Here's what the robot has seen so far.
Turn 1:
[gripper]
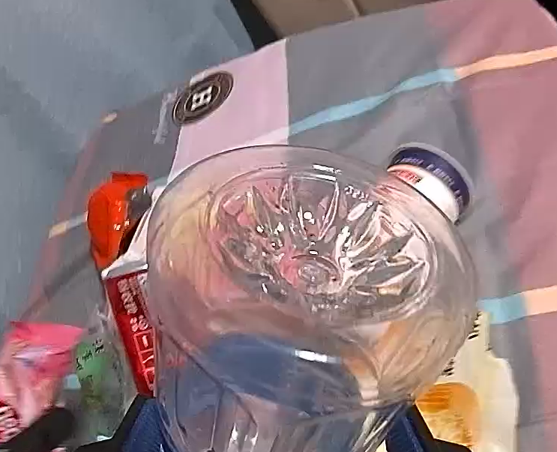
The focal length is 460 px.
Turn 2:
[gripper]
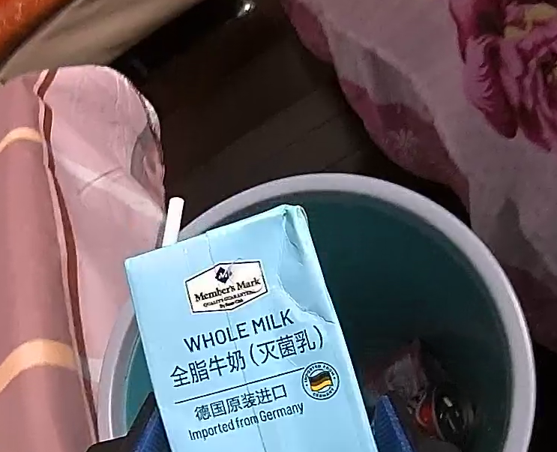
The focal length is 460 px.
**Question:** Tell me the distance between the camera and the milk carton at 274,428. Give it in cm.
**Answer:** From where the picture was taken, the milk carton at 274,428 is about 9.7 centimeters away.

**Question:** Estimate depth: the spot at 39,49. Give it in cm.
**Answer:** In camera coordinates, the spot at 39,49 has a depth of 92.6 centimeters.

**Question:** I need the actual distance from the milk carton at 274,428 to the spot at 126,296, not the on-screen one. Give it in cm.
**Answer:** The distance of the milk carton at 274,428 from the spot at 126,296 is about 26.1 centimeters.

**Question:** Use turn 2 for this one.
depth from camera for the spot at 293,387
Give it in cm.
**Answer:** Relative to the camera, the spot at 293,387 sits at a depth of 10.0 centimeters.

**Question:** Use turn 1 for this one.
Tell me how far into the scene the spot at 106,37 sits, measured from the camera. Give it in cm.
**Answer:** The spot at 106,37 is at a depth of 66.1 centimeters.

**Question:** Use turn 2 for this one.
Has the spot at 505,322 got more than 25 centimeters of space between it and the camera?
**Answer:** no

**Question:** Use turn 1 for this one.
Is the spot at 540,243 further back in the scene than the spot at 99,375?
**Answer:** no

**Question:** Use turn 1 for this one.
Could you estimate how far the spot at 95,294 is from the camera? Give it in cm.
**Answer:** Looking through the camera, the spot at 95,294 is about 41.8 centimeters away.

